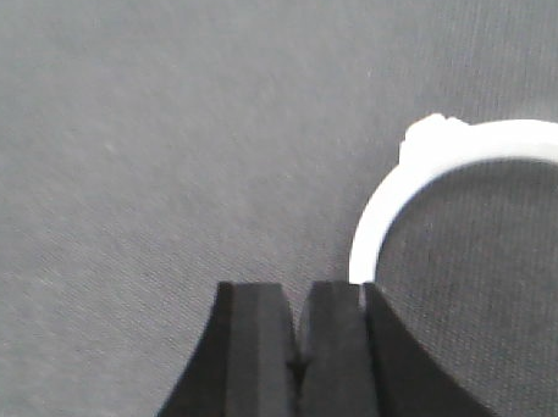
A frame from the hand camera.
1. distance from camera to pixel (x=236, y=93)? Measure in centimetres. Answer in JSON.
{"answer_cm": 29.6}
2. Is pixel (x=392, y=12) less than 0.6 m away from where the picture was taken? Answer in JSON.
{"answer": true}
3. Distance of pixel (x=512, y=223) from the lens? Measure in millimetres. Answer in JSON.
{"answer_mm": 238}
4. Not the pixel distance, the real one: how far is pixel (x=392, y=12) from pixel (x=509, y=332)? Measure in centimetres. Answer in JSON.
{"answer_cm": 15.5}
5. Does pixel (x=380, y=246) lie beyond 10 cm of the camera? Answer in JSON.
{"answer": true}
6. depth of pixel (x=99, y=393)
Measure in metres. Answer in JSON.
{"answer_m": 0.265}
